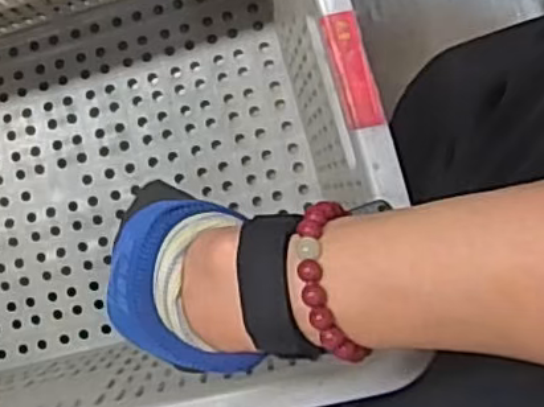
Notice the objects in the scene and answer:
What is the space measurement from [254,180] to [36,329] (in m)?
0.26

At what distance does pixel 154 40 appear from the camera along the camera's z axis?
760 mm

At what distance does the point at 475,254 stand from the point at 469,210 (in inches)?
0.71

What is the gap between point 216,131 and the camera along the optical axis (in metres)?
0.76

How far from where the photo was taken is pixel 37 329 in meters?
0.75

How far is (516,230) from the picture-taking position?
32.1 cm

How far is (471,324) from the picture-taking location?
330 millimetres

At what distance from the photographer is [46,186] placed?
0.74m

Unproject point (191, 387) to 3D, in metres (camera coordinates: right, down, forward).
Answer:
(-0.054, 0.117, 0.515)

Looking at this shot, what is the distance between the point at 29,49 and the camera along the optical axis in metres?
0.75

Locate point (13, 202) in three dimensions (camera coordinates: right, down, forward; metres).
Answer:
(-0.252, 0.000, 0.744)

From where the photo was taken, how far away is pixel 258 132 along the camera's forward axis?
76.5 cm

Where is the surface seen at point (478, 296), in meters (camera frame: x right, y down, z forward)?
(0.075, 0.034, 0.325)

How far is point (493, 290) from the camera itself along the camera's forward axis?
322 millimetres
